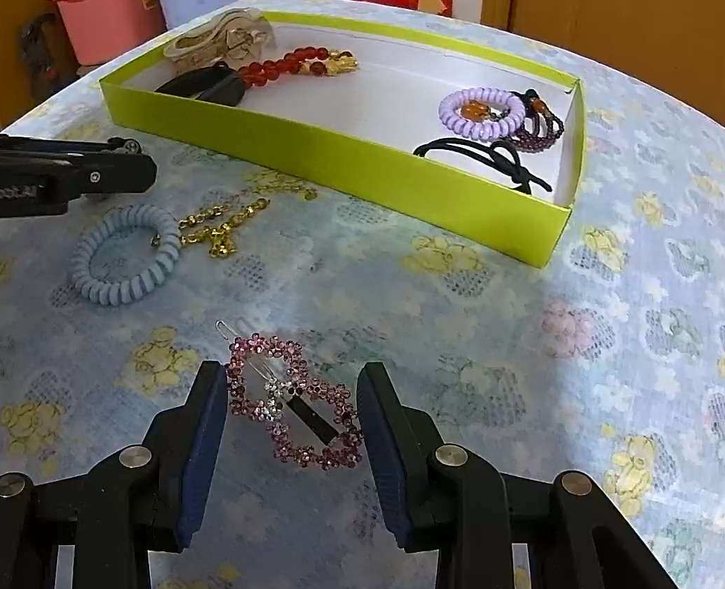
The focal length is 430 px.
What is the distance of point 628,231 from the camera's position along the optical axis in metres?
0.191

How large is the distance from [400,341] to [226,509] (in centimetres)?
8.0

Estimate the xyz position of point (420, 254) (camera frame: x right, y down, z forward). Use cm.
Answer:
(2.4, -1.6, 17.4)

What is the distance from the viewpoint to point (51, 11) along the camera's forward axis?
0.589m

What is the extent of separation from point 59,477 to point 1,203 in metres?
0.092

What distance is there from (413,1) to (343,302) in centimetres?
78.7

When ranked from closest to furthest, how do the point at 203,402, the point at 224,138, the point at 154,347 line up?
the point at 203,402 < the point at 154,347 < the point at 224,138

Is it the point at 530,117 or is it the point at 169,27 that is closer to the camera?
the point at 530,117

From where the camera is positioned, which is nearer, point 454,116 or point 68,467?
point 68,467

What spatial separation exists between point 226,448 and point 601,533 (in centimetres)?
10.6

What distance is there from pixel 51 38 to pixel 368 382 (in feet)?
3.267

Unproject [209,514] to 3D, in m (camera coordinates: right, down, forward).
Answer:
(-0.042, 0.066, 0.109)

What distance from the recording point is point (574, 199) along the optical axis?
0.150 m

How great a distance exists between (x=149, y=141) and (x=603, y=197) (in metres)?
0.263

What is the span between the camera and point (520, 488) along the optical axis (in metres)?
0.079

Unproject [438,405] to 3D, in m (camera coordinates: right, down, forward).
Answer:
(0.025, 0.036, 0.135)

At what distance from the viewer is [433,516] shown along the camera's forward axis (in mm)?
71

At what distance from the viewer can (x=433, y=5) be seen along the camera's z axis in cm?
69.6

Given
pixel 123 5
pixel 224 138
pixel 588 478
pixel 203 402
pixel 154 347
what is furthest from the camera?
pixel 123 5

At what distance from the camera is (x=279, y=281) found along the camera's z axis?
0.162 metres

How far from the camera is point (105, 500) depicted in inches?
2.32

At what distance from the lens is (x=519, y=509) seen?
0.073 m

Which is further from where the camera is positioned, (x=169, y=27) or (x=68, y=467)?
(x=169, y=27)
